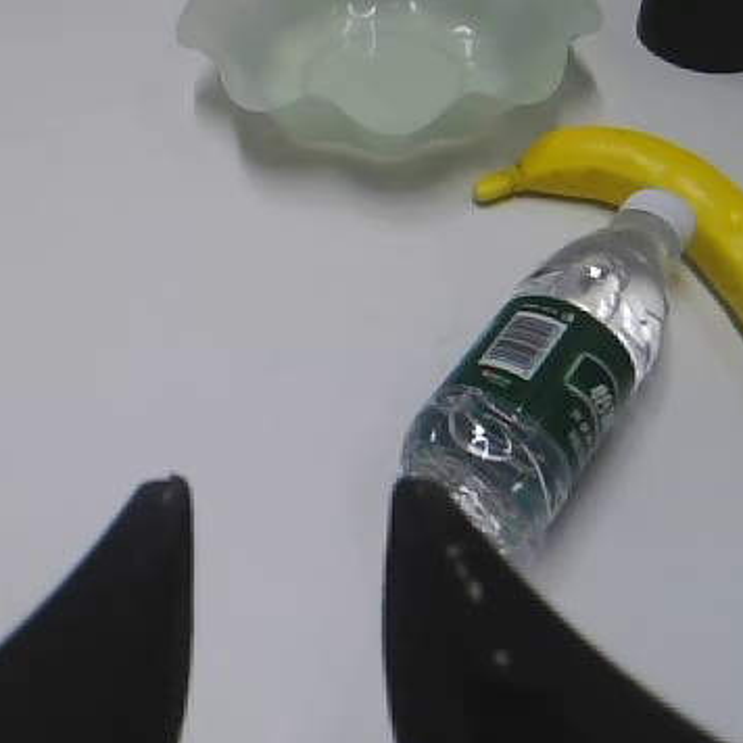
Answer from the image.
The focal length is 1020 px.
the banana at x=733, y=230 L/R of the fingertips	right
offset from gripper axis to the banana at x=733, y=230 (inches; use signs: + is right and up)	[7.7, -2.5]
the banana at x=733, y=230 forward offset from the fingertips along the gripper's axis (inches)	12.5
